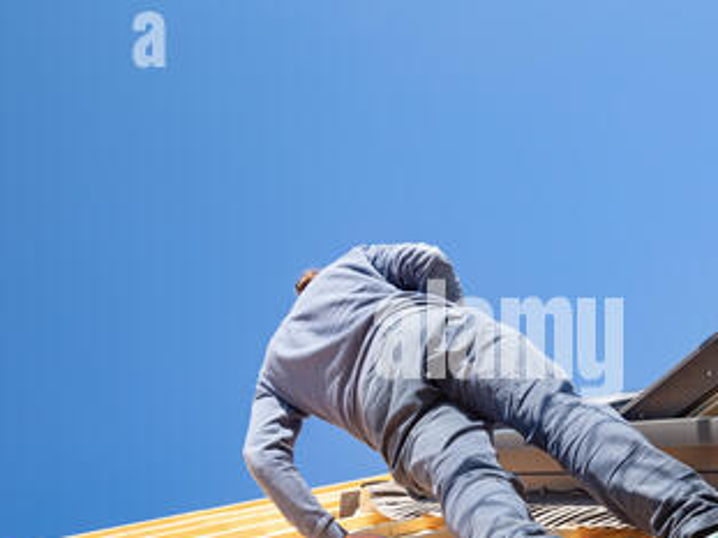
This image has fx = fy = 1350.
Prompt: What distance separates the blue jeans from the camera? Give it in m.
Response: around 2.49 m

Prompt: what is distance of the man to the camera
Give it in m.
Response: around 2.54 m

